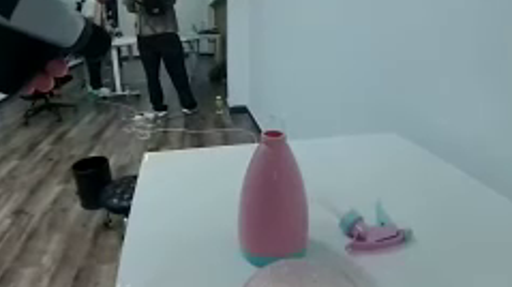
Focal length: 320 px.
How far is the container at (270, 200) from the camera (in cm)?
34.9
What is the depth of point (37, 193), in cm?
182.1
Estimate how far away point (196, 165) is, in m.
0.60
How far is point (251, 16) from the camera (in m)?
2.94
